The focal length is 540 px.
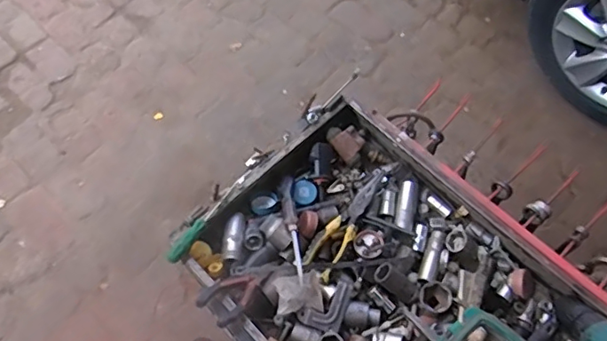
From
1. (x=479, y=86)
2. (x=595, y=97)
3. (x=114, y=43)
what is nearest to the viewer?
(x=595, y=97)

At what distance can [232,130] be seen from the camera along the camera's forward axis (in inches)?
66.91

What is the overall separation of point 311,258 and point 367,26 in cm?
127.2

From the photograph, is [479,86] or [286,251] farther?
[479,86]

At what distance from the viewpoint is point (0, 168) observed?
1619 mm

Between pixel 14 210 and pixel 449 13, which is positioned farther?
pixel 449 13

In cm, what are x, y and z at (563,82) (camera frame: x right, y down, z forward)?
(78.7, -26.8, 164.5)

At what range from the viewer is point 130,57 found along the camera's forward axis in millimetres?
1844

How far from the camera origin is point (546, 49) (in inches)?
62.38

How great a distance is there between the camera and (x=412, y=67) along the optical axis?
1.755 m

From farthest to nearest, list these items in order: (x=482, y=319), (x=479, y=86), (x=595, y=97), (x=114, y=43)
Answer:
(x=114, y=43), (x=479, y=86), (x=595, y=97), (x=482, y=319)

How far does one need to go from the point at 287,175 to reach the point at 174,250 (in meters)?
0.204

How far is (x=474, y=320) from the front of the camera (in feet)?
2.116

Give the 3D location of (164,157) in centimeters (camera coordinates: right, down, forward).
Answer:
(-42.1, -3.9, 164.6)

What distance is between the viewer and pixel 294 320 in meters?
0.716

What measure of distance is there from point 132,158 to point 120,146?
0.060 m

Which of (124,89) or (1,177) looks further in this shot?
(124,89)

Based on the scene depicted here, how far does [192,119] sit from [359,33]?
628 mm

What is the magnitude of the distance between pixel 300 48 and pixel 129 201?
2.424ft

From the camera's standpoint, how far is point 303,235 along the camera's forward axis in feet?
2.508

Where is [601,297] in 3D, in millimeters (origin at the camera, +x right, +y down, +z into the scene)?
(368, 157, 671)

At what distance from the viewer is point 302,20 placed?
6.108 feet

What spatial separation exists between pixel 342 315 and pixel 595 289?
1.045 feet
